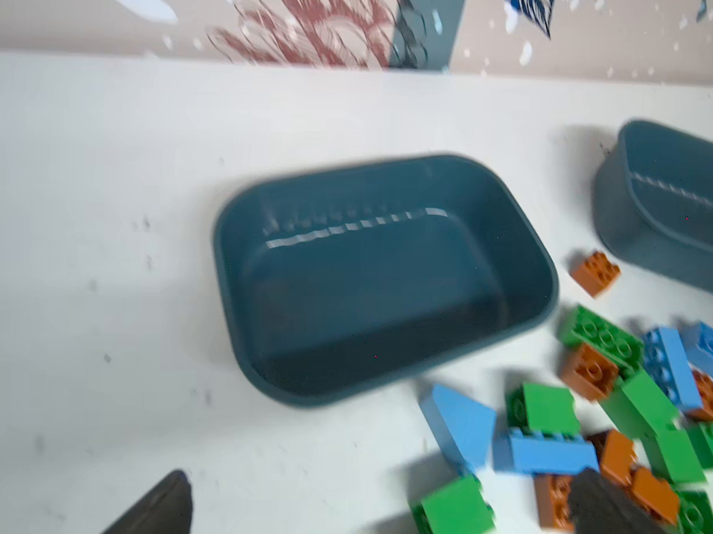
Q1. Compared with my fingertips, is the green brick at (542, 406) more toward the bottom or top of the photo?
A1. Top

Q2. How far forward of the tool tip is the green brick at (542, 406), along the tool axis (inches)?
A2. 5.9

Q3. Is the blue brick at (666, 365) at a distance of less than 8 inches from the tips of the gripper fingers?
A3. No

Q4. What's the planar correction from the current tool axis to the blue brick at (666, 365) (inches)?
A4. 9.6 right, 5.2 down

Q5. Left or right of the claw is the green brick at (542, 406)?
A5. right

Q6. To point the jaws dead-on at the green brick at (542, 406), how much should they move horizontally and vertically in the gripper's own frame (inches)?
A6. 4.8 right, 5.1 down

